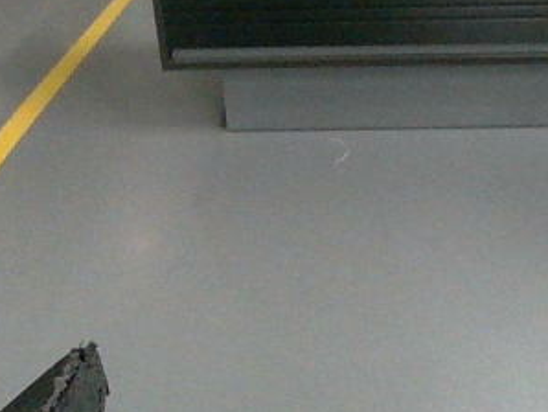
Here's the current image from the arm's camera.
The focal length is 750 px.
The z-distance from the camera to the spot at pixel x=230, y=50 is 1.3 metres.
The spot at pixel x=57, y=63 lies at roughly 1.8 metres from the camera.
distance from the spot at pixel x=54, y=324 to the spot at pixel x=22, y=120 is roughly 0.7 metres
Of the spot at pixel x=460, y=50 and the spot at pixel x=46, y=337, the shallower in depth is the spot at pixel x=46, y=337.
